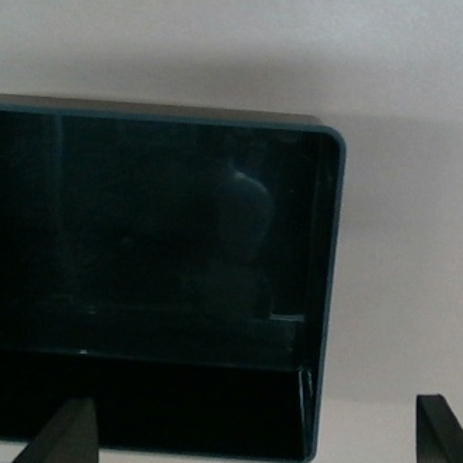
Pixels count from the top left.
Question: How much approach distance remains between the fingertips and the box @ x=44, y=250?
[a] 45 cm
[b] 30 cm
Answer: [b] 30 cm

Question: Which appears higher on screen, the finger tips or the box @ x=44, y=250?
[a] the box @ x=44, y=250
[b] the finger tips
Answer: [a] the box @ x=44, y=250

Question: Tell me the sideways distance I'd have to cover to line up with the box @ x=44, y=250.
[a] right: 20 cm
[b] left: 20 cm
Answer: [b] left: 20 cm

